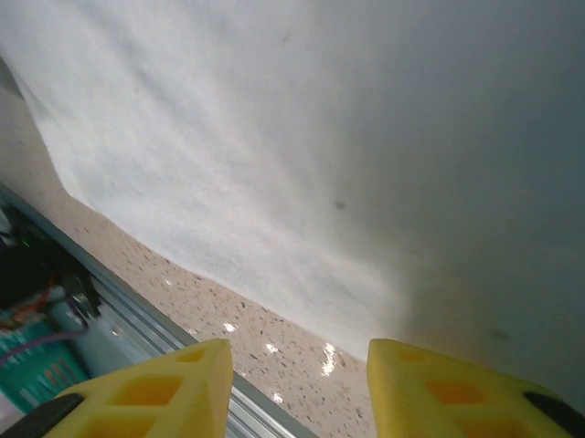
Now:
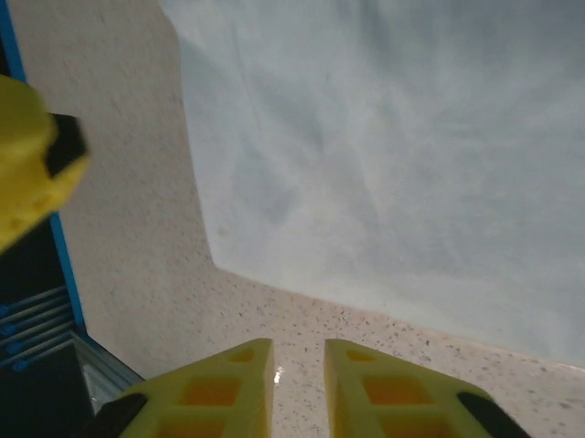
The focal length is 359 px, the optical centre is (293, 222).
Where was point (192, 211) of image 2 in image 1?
out of view
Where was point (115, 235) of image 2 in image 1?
out of view
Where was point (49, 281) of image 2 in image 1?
out of view
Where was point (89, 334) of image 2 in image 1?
out of view
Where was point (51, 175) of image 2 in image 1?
moved
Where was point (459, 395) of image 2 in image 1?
on the gripper
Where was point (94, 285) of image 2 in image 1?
out of view
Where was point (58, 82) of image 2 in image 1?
out of view
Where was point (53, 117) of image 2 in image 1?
moved
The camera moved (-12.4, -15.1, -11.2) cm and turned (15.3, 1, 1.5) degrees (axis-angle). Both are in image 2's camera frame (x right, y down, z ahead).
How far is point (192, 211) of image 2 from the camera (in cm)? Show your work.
Same point in image 1: out of view, so can't triangulate
Estimated depth ≈ 32.8 cm
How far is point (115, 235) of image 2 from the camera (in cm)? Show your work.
Same point in image 1: out of view, so can't triangulate
Estimated depth ≈ 43.8 cm
